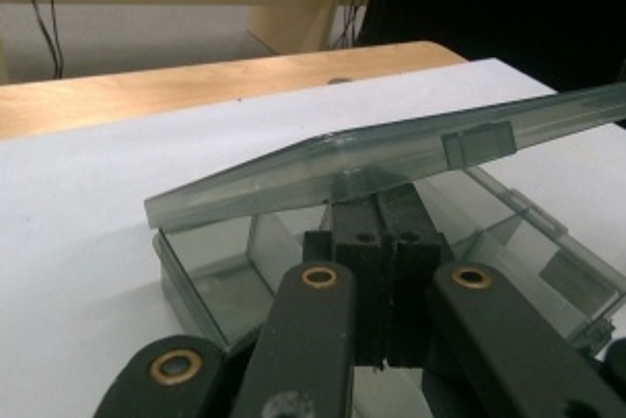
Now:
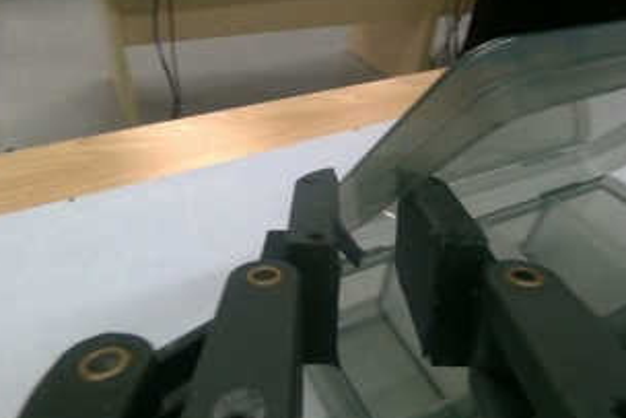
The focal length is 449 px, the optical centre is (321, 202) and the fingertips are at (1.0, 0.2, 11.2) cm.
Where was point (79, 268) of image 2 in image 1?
out of view
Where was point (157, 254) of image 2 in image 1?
[24, 209]
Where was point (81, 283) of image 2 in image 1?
out of view
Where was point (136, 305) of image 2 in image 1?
out of view
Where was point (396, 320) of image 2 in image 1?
[262, 266]
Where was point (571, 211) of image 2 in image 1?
[427, 182]
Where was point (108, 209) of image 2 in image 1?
out of view
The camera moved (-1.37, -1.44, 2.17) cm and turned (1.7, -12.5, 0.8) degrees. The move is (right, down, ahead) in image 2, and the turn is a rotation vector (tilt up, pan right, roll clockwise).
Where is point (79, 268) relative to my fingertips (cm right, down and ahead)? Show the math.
In image 1: out of view, so can't triangulate
Depth by eye ≈ 22.1 cm
Right of the camera = (x − centre x) × depth / focal length = (79 − 321) × 22.1 / 449 = -11.9 cm
Down from the camera = (y − centre y) × depth / focal length = (268 − 202) × 22.1 / 449 = 3.2 cm
Offset = (right, down, depth) − fingertips = (-11.9, 3.2, 22.1) − (1.0, 0.2, 11.2) = (-12.9, 3.0, 10.9) cm
If I closed now, would that point be between the fingertips? no
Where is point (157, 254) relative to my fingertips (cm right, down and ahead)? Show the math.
In image 1: (24, 209)
Lens distortion: small
Without the rotation = (24, 209) rotated by (-1.7, 12.5, -0.8) degrees = (149, 224)
Shift in y = 224 − 254 = -30 px
Pixels from centre = 224 − 202 = 22 px
Depth = (focal length × move down − pixels from centre × move ahead) / shift = (449 × (-1.44) − 22 × 2.17) / (-30) = (-646.56 − 47.74) / (-30) = -694.3 / (-30) = 23.1 cm
Right of the camera = (x − centre x) × depth / focal length = (157 − 321) × 23.1 / 449 = -8.4 cm
Down from the camera = (y − centre y) × depth / focal length = (254 − 202) × 23.1 / 449 = 2.7 cm
Offset = (right, down, depth) − fingertips = (-8.4, 2.7, 23.1) − (1.0, 0.2, 11.2) = (-9.4, 2.5, 11.9) cm
If I closed now, would that point be between the fingertips? no
